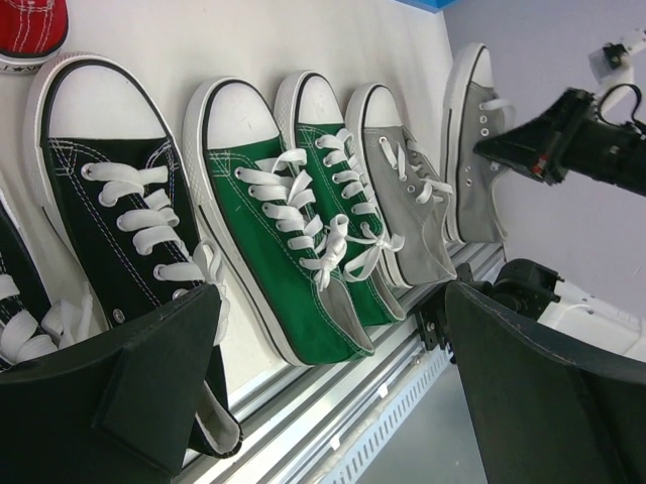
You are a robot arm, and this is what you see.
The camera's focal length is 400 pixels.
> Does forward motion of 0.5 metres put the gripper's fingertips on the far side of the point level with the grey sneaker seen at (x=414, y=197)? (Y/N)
Y
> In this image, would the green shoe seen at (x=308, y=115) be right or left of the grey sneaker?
Left
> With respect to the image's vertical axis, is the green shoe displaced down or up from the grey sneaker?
Up
